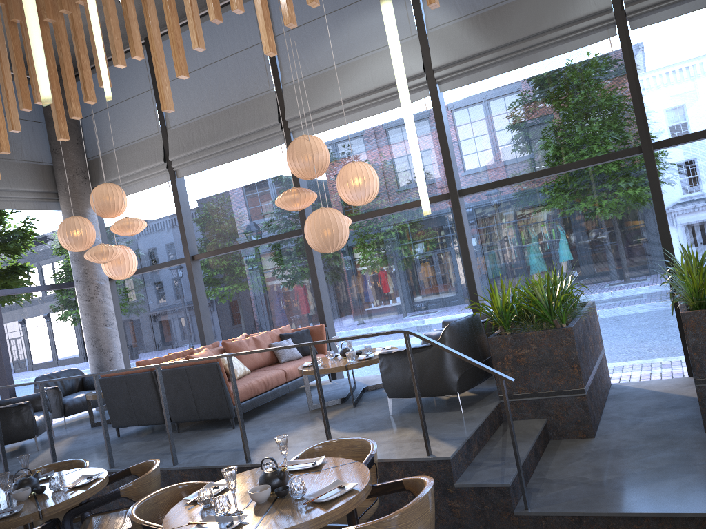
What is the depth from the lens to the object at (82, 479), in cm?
420.5
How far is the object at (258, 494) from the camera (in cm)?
313.3
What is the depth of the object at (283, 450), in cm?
348.4
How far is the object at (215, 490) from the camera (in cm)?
340.0
